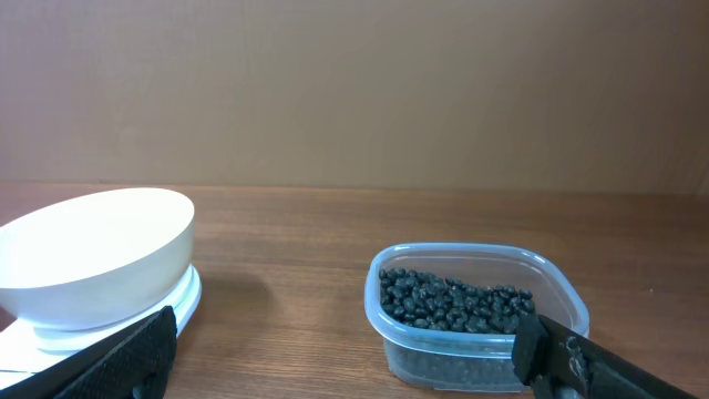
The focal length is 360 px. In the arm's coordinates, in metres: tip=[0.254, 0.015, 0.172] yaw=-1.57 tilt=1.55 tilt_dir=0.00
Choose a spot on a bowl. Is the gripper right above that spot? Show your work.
Bowl: pixel (96, 251)
Spot straight below the gripper: below the picture
Error right in the picture ≈ -0.271 m
Error up in the picture ≈ 0.244 m
Picture right, in the arm's axes = (cos(yaw), sin(yaw)) = (cos(-1.57), sin(-1.57)) = (0.001, -1.000)
Picture up, in the arm's axes = (-sin(yaw), cos(yaw)) = (1.000, 0.001)
Move = error right · picture right + error up · picture up = -0.271 · (0.001, -1.000) + 0.244 · (1.000, 0.001) = (0.244, 0.271) m
New position = tip + move = (0.254, 0.015) + (0.244, 0.271) = (0.498, 0.286) m
Distance to move = √(0.244² + 0.271²) = 0.365 m
Lined up (within 0.02 m)? 0.365 ≥ 0.02, so no
